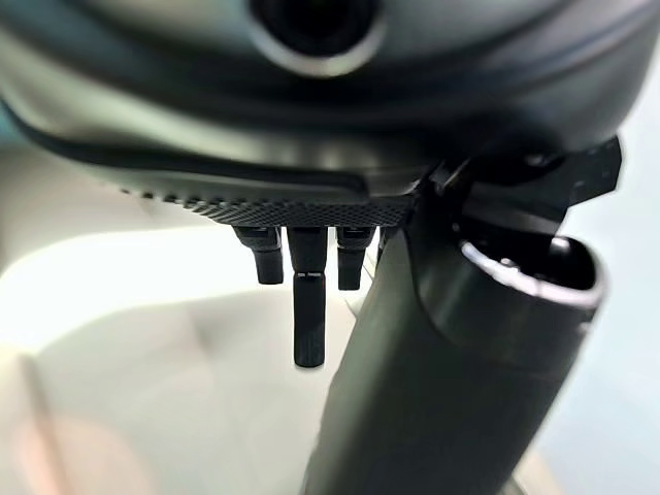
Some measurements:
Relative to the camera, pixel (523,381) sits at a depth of 7.1 cm.
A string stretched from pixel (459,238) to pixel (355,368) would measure 4.9 cm.
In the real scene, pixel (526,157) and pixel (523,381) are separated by 4.9 cm, point to point.
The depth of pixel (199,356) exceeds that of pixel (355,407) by 27.8 cm.
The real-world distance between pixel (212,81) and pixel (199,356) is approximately 38.1 cm.
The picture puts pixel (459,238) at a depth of 7.0 cm.
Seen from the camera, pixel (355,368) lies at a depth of 9.3 cm.
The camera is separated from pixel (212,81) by 4.8 cm.
